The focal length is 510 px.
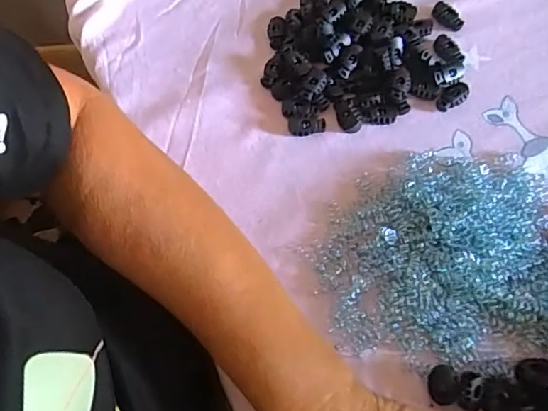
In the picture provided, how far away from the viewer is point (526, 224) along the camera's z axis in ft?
1.115

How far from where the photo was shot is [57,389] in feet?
0.716

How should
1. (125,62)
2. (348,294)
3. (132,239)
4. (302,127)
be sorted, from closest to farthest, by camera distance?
(132,239), (348,294), (302,127), (125,62)

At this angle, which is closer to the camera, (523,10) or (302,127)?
(302,127)

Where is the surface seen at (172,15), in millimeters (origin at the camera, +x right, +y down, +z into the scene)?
(-90, -168, 445)

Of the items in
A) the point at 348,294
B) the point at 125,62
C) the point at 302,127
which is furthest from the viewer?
the point at 125,62

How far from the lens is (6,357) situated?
0.676 ft

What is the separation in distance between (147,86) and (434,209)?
246mm

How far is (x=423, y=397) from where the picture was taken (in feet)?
1.014

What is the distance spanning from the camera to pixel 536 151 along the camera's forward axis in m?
0.378

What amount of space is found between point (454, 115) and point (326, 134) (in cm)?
10.1

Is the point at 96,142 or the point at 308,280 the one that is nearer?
the point at 96,142

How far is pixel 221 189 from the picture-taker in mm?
374

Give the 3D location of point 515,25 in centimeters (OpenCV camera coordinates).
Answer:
(20.6, -15.4, 43.0)

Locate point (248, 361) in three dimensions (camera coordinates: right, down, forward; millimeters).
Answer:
(-14, 82, 266)

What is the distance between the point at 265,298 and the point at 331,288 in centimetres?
7.7

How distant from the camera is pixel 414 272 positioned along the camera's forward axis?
12.98 inches

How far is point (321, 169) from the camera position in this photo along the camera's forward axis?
37.8 centimetres

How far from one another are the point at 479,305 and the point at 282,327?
13.9 cm

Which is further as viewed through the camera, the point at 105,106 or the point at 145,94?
the point at 145,94

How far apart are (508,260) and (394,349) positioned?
0.312ft

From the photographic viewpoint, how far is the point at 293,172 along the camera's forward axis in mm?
378

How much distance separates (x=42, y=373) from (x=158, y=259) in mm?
81
